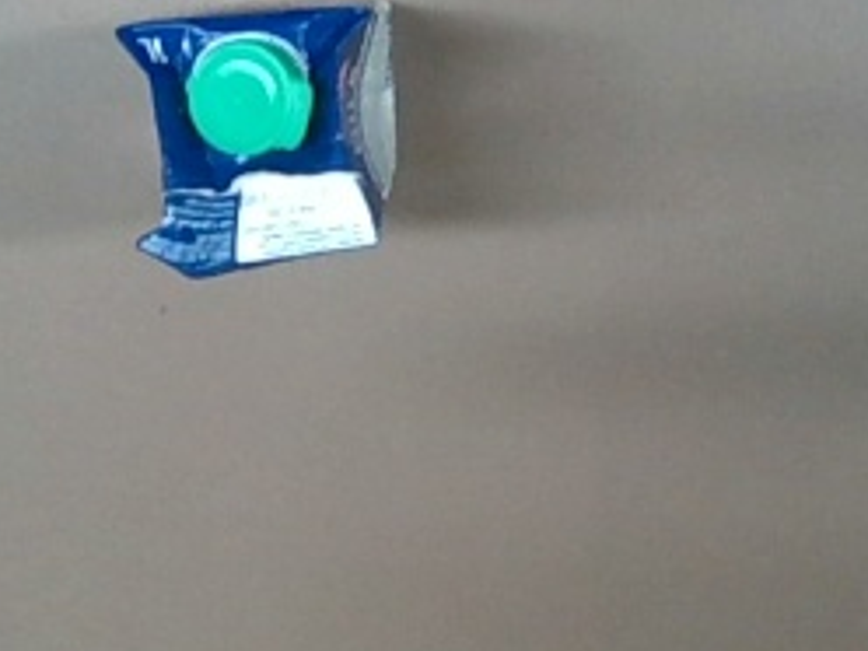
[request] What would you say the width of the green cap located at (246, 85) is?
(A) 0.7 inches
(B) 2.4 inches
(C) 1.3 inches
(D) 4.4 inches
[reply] C
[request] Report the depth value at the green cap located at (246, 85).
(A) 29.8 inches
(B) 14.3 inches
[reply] B
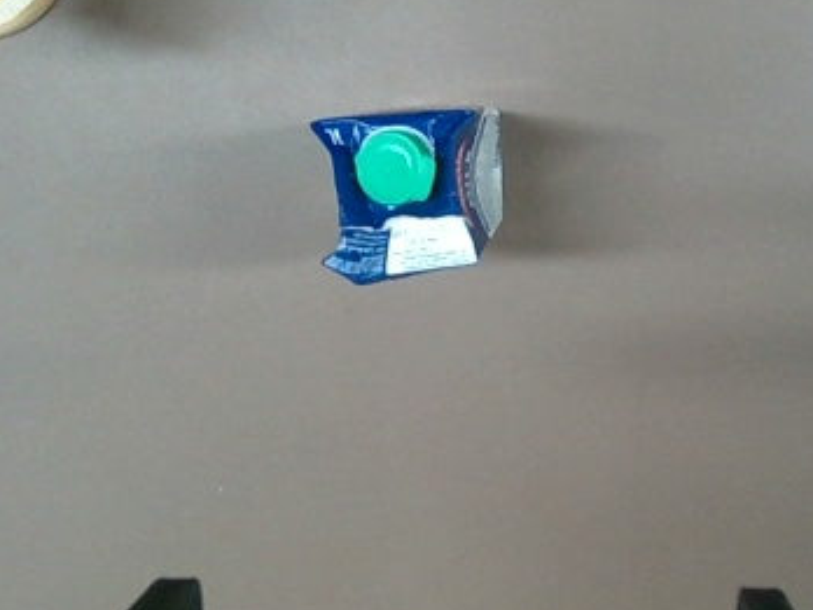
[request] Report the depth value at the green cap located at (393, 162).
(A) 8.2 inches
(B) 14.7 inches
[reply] B
